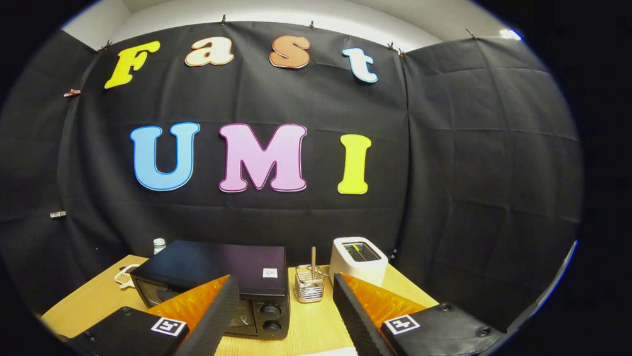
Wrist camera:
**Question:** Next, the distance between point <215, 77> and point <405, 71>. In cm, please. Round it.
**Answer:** roughly 110 centimetres

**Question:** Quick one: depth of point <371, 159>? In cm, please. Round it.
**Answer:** I'd estimate 99 centimetres.

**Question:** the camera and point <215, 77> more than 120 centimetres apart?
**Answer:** nope

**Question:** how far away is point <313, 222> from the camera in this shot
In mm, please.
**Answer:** Point <313, 222> sits about 895 millimetres away.

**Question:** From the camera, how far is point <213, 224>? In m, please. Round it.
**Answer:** Estimated at 0.75 metres.

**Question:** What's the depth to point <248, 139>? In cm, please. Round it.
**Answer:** 80 centimetres, roughly.

